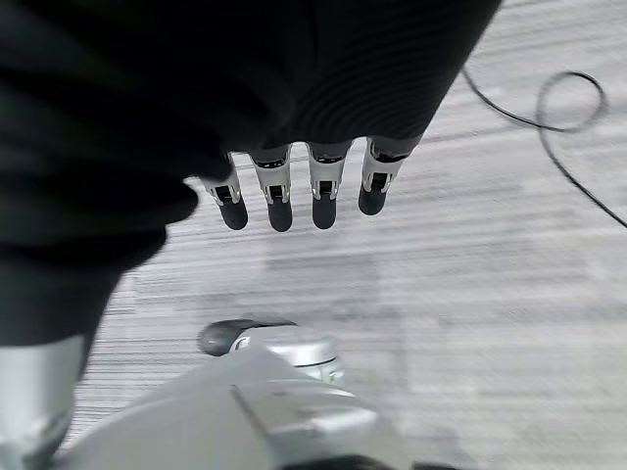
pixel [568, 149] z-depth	52 cm
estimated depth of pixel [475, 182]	54 cm
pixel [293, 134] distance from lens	6 cm
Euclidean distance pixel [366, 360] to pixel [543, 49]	65 cm
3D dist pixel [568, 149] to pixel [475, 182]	16 cm
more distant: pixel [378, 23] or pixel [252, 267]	Pixel [252, 267]
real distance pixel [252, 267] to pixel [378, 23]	57 cm
